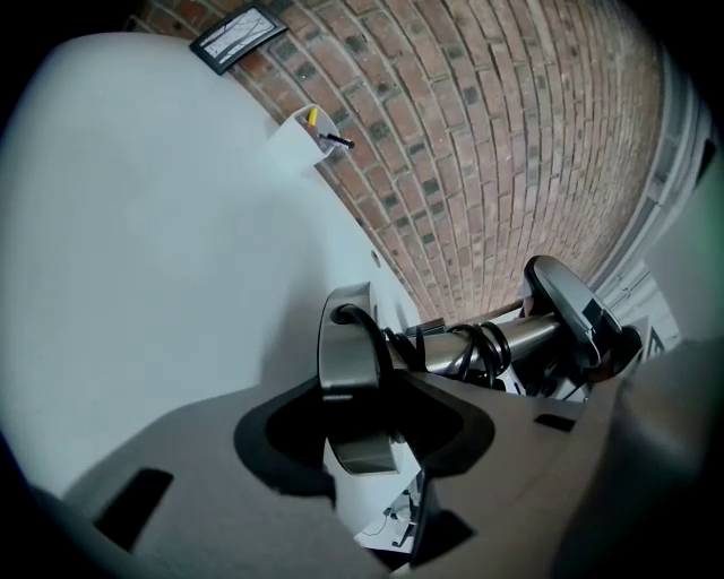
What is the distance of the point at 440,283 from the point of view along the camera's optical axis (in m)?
0.786

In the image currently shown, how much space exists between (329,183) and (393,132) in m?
0.195

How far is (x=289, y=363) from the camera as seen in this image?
0.141m

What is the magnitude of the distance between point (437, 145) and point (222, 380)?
0.543m

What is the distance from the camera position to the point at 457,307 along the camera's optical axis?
3.321 ft

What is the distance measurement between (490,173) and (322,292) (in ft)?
1.811

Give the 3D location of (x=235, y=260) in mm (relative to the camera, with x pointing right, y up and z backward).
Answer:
(-109, 25, -128)

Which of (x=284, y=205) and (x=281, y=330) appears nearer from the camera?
(x=281, y=330)

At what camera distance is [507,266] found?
70.5 centimetres

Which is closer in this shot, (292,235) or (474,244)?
(292,235)

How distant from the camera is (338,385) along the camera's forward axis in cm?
7.9

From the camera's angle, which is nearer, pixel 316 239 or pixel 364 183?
pixel 316 239

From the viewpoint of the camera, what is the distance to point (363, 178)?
15.29 inches

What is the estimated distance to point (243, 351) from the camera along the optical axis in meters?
0.110

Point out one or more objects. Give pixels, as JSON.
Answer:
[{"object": "coiled cord", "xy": [481, 351]}]

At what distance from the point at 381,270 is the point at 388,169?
0.285 meters

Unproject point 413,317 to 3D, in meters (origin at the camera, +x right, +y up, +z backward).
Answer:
(0.217, -0.119, -0.701)

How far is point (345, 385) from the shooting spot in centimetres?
7.9
